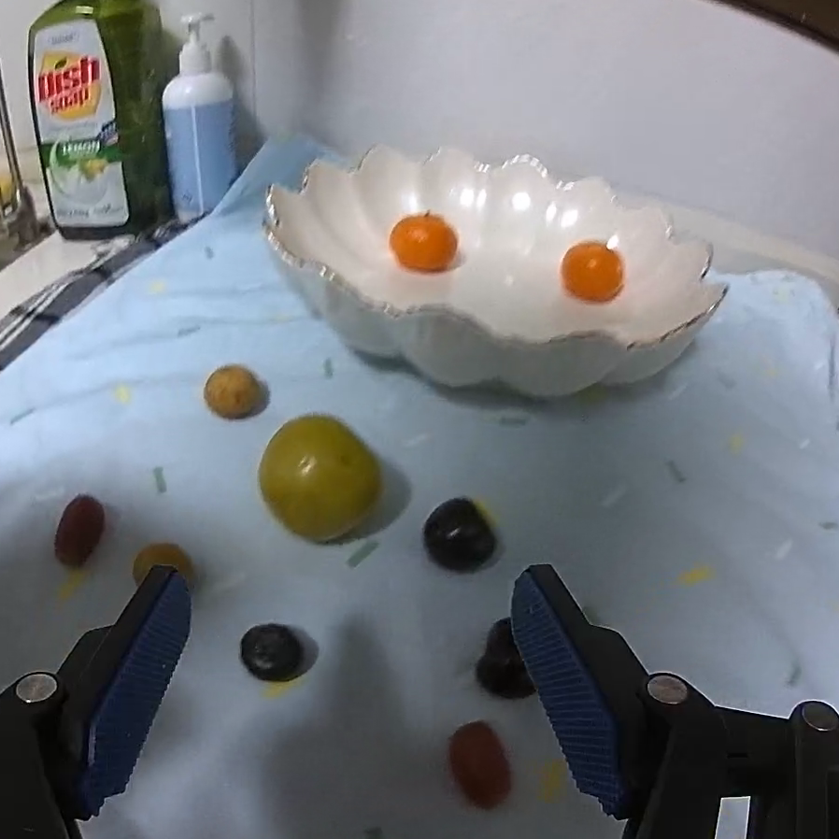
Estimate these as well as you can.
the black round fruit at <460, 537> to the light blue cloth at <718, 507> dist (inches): 5.6
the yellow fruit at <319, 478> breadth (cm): 4.6
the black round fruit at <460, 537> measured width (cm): 2.5
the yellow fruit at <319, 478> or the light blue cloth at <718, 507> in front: yellow fruit
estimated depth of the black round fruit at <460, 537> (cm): 20.8
